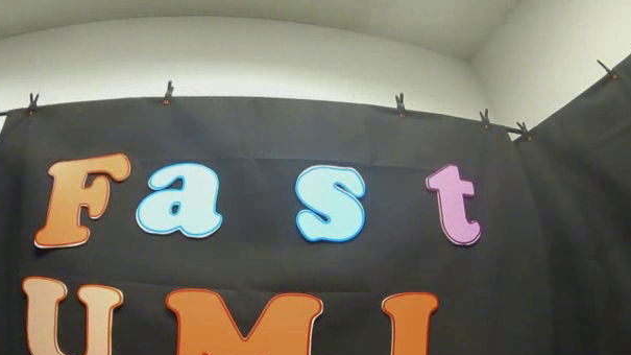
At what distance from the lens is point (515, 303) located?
630 mm

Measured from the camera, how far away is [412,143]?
81.7 centimetres

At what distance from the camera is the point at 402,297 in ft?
2.000

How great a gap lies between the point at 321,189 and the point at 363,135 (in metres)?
0.212

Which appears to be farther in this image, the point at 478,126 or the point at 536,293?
the point at 478,126

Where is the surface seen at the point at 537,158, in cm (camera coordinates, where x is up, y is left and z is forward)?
(9.3, -68.1, 85.7)

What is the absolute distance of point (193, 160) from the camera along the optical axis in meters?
0.716

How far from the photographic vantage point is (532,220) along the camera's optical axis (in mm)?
729

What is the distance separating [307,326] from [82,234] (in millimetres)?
515

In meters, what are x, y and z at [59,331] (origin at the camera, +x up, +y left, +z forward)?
(-0.356, 0.538, 0.479)

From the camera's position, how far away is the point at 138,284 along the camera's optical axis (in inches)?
21.90

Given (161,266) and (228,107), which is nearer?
(161,266)

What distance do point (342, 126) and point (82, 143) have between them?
25.79 inches

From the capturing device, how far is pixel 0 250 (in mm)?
496

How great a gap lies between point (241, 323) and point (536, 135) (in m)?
1.061

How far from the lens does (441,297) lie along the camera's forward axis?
620 mm

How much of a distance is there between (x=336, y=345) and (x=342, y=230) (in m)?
0.260

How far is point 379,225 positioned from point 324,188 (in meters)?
0.145

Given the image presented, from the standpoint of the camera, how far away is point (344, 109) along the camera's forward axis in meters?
0.870

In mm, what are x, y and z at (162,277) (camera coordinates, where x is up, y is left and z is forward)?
(-217, 298, 573)

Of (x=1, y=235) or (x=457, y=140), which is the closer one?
(x=1, y=235)
